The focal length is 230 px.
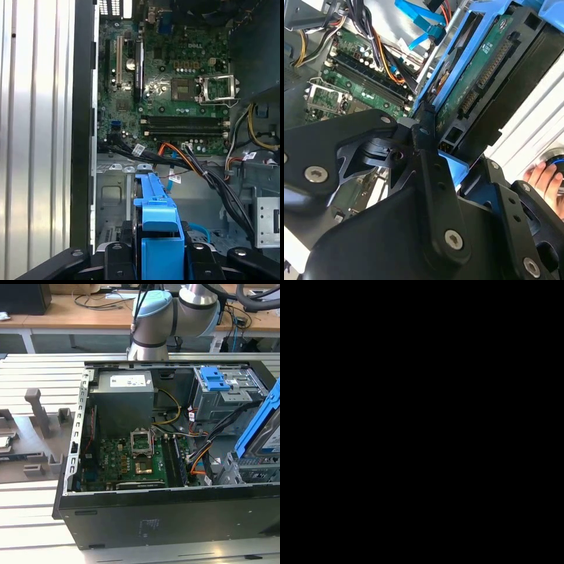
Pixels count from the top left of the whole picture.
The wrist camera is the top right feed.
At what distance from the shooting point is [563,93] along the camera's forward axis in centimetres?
39.8

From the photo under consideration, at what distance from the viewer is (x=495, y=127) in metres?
0.117

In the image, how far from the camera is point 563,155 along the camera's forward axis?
0.442m

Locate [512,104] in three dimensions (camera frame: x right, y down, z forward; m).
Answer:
(0.043, -0.017, 0.110)

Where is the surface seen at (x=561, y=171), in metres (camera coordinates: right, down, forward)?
(0.261, 0.059, 0.427)

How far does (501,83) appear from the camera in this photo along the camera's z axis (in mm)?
107

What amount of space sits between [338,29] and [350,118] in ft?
1.081

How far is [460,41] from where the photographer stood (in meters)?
0.170

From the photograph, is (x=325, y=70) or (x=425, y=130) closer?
(x=425, y=130)

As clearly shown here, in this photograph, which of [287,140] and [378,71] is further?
[378,71]

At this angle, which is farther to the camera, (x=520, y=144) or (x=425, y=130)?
(x=520, y=144)

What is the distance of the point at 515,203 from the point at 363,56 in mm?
359

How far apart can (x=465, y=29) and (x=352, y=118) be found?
0.392 ft

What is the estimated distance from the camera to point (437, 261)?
0.061m

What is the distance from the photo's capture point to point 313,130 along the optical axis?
86mm

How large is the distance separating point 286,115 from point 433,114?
1.094ft

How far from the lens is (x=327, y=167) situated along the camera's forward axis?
0.245 feet
